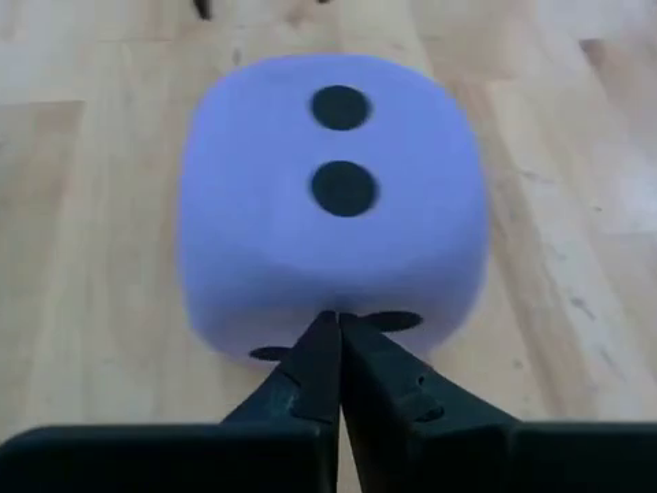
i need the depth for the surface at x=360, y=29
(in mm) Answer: 259mm
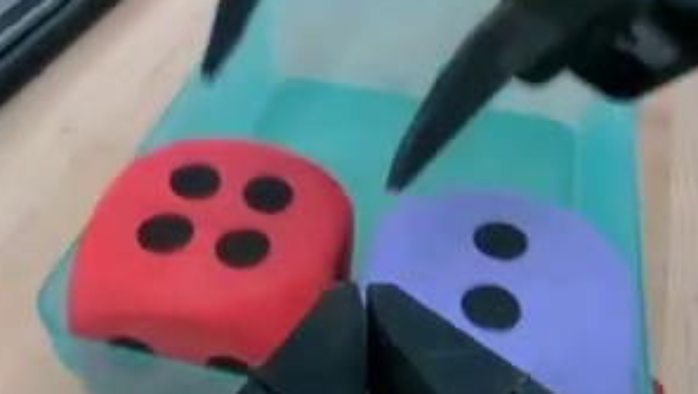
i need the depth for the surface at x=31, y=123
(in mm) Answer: 397mm
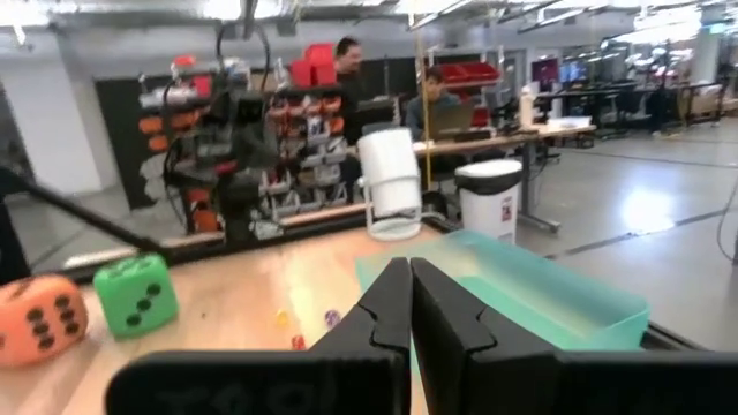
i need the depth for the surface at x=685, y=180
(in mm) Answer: 3591mm
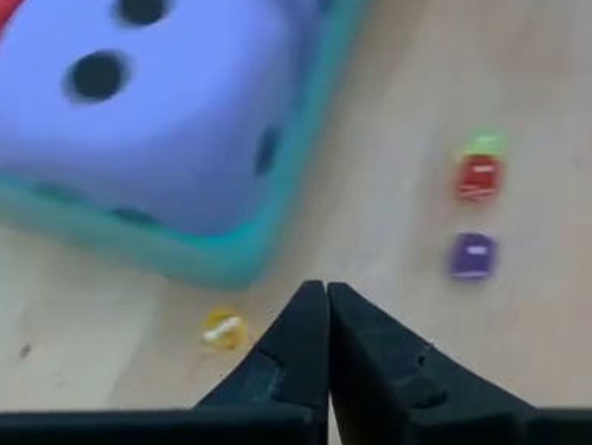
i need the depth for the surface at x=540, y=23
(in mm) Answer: 243mm
